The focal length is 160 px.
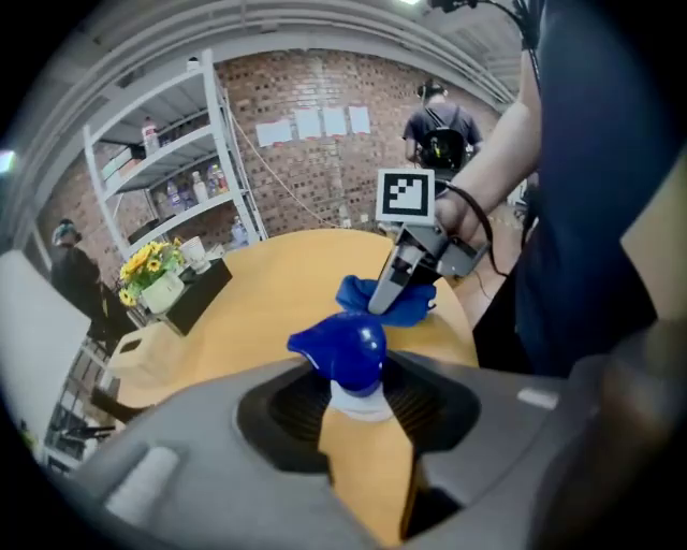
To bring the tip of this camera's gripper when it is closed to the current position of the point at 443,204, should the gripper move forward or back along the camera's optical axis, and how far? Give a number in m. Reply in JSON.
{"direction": "forward", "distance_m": 0.057}

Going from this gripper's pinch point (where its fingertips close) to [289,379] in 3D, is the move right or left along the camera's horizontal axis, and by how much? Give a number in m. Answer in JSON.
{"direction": "left", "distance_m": 0.034}

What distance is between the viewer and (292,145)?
1213mm

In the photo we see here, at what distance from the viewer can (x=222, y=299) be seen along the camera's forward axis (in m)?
0.394

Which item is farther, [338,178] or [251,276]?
[338,178]

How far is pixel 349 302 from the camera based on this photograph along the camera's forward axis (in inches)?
9.02

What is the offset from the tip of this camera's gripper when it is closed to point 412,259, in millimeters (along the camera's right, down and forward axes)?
(66, -69, 76)

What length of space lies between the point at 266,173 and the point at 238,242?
2.373ft

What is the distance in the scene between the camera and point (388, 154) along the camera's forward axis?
1.614 m

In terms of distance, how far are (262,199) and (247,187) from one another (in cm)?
17.9

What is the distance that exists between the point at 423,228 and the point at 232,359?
37.4 cm

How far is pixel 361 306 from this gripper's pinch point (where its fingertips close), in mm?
113

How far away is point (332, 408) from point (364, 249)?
0.410m

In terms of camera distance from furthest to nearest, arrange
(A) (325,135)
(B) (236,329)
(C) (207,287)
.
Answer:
(A) (325,135)
(C) (207,287)
(B) (236,329)

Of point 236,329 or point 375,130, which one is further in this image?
point 375,130

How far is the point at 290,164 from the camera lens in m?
1.294

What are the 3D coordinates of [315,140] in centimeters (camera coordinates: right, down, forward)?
(-34.1, -125.5, 126.6)

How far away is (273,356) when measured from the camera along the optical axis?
244mm

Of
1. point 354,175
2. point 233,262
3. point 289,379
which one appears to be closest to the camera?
point 289,379

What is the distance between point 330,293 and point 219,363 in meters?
0.267

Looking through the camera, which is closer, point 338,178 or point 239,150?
point 239,150

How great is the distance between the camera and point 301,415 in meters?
0.062

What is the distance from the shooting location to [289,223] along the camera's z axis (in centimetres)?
155.4

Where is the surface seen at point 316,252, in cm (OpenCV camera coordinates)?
(-11.5, -6.4, 52.3)

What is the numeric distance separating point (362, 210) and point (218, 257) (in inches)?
60.18

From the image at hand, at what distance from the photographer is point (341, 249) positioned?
515 millimetres

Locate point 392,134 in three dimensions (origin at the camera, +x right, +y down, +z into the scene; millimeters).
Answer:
(477, -1593, 1509)
